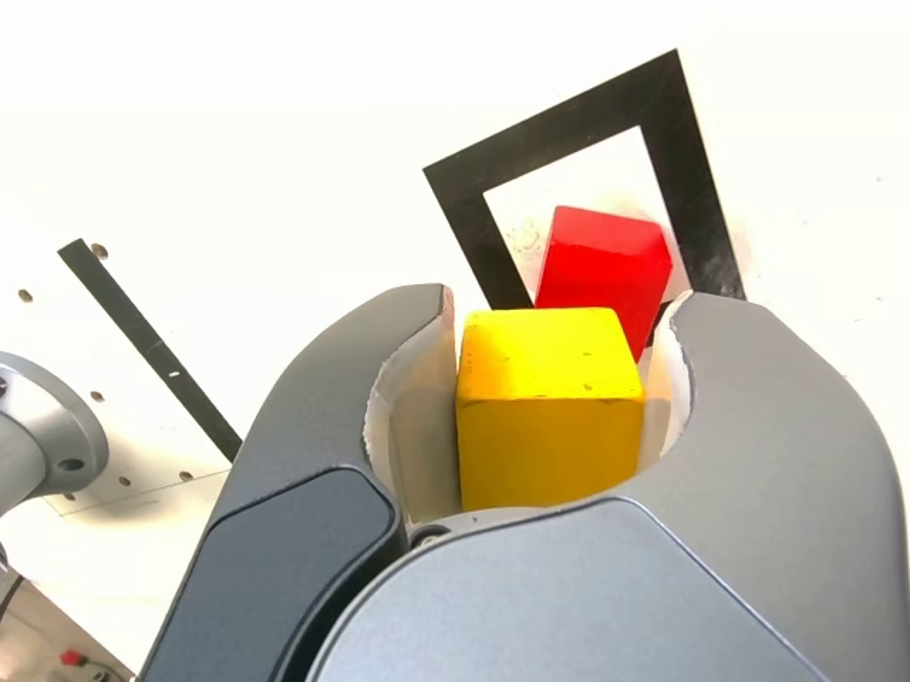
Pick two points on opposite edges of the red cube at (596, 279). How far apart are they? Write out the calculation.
Physical size ≈ 4.0 cm
Opposite edges: (543, 266), (661, 295)
Size in the image = √((661 − 543)² + (295 − 266)²) = 122 px
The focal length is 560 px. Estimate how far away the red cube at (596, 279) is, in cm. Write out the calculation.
Distance from the camera = focal length × physical size ÷ size in the image = 560 × 4.0 ÷ 122 = 18.4 cm
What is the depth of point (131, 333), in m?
0.293
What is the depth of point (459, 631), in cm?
5.2
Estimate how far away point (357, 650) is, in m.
0.052
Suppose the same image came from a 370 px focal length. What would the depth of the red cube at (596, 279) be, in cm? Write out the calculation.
Distance from the camera = focal length × physical size ÷ size in the image = 370 × 4.0 ÷ 122 = 12.1 cm
